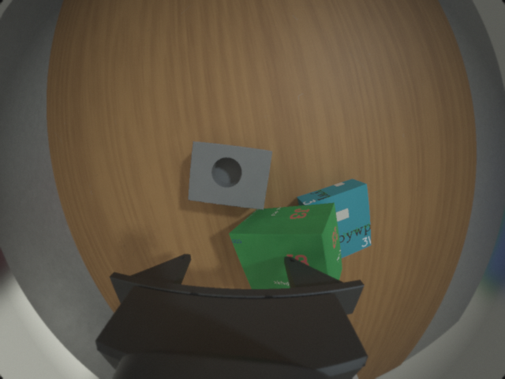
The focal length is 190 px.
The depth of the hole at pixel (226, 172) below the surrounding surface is 0.02 meters.
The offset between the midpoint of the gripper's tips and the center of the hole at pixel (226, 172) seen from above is 0.06 meters.
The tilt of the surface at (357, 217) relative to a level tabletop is 0 deg.
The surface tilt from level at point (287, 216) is 90 deg.
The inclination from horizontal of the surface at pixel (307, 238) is 35 deg.
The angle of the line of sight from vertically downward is 13 deg.
